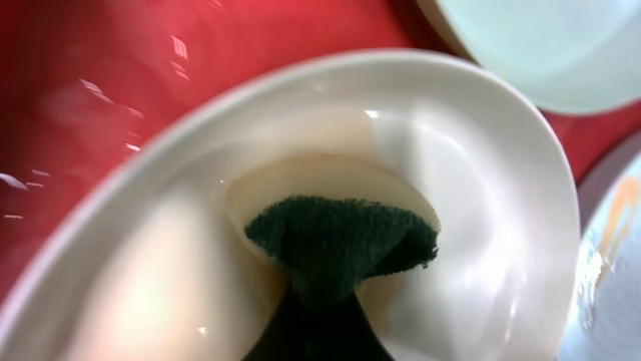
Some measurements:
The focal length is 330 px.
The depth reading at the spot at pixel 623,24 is thirteen centimetres.
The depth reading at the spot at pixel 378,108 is nine centimetres.
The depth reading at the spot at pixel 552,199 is twelve centimetres.
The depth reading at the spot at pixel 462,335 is twelve centimetres.
